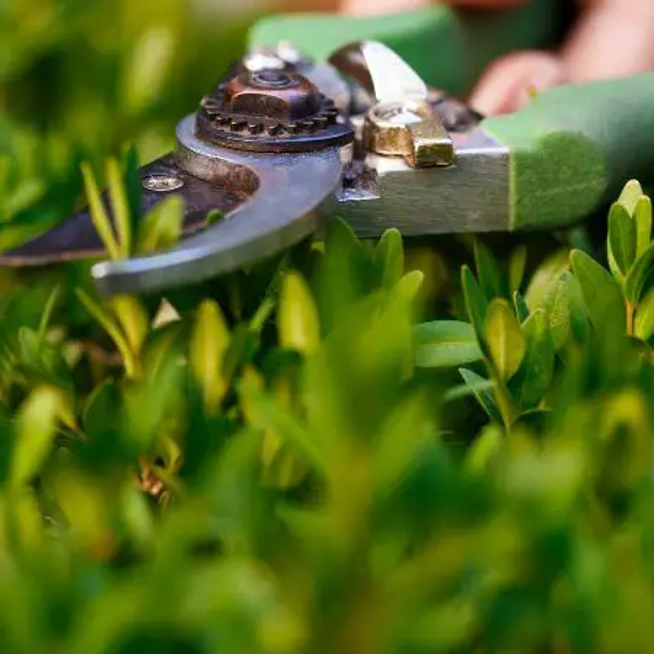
camera range to the curved metal blade seen at <246, 227> (inches): 14
the pruning shears seen at <430, 140> observed depth (inches): 16
camera range to the spot at <376, 150> (inches): 16
range to the spot at <197, 150> (inches): 15
depth reading for the spot at <114, 219> (inches): 14
line length the curved metal blade seen at <246, 227> to the pruning shears seen at <430, 140> (inches): 2
depth reading for the spot at <366, 399> (inches): 12
